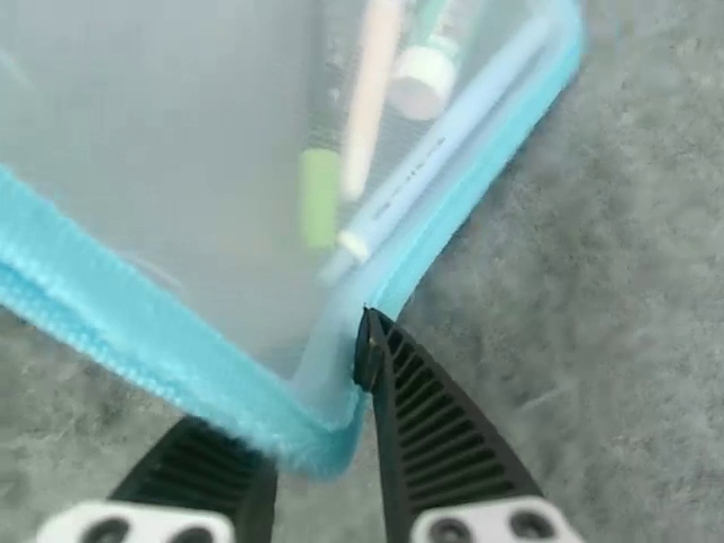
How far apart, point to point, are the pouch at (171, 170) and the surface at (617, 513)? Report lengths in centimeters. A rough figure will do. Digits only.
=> 20
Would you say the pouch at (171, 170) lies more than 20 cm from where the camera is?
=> No
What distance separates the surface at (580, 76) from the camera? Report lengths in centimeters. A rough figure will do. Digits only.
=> 19
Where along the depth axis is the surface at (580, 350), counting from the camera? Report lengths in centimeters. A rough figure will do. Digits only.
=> 19
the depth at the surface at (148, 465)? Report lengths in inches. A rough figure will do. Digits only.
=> 3
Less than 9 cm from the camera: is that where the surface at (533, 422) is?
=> No
